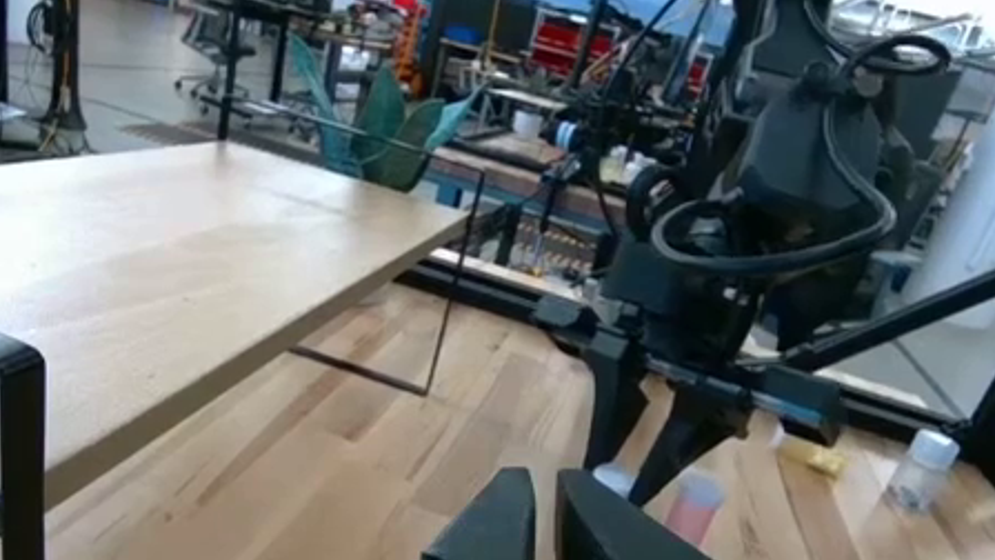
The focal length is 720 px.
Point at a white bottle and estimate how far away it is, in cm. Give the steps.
Pixel: (916, 485)
Edges: (904, 507), (941, 434)
Size in the image = √((941 - 904)² + (507 - 434)²) = 82 px
Actual size ≈ 6.9 cm
Depth = focal length · actual size / size in the image = 720 · 6.9 / 82 = 60.6 cm
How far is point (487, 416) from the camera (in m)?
0.558
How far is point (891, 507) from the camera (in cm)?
58.8
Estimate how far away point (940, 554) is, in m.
0.535
